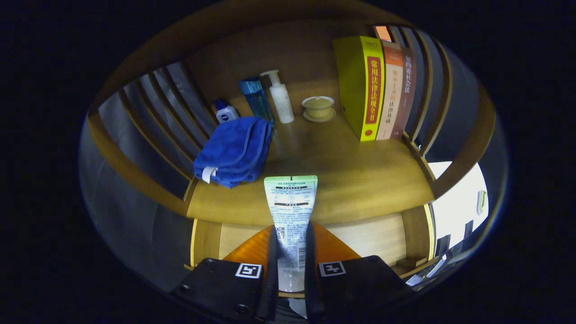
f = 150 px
Input: nearer the camera? pixel (208, 156) or pixel (291, 142)
Reply in plain English.
Output: Pixel (208, 156) is the nearer one.
Input: Tell me how far into the scene pixel (177, 211) sits, measured from the camera. Measure in inches. Reply in plain English.
Output: 9.3 inches, roughly.
Input: please estimate depth for pixel (183, 110)
Measure in inches. Reply in plain English.
Output: 10.7 inches or so.
Input: Okay, pixel (369, 231) versus pixel (268, 231): which one's closer to the camera? Reply in plain English.
Output: Pixel (268, 231) is in front.
